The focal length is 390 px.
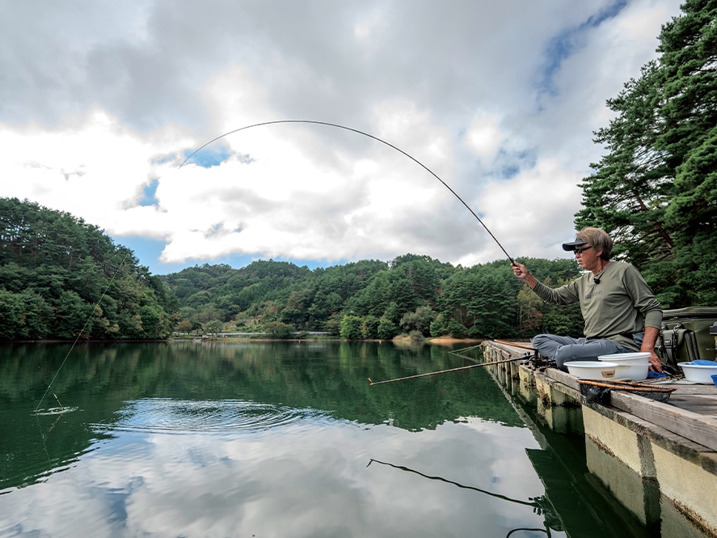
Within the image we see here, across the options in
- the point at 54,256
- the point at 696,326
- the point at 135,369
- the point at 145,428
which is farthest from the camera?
the point at 54,256

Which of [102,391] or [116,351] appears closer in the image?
[102,391]

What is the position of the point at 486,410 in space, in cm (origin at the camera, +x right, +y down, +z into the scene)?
(275, 303, 832)

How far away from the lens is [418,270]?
69213 millimetres

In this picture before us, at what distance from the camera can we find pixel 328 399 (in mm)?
9642

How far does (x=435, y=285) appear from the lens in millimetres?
68377

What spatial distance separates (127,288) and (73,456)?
1982 inches

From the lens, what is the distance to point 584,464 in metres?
4.84

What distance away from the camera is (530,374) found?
10498 mm

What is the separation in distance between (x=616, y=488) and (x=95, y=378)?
15081mm

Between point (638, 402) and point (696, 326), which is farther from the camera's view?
point (696, 326)

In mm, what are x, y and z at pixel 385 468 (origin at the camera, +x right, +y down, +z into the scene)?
(341, 2408, 4734)

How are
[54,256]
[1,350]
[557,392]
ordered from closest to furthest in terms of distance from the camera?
[557,392] < [1,350] < [54,256]

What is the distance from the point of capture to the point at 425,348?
37012 millimetres

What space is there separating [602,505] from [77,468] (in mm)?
5733

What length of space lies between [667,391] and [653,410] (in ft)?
0.72

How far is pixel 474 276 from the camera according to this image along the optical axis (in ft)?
180

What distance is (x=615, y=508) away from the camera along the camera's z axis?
138 inches

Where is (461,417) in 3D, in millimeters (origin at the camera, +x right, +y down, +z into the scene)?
(2018, 2884, 7537)

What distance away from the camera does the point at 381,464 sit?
485cm

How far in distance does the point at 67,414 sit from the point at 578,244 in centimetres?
910

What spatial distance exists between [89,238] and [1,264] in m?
11.2
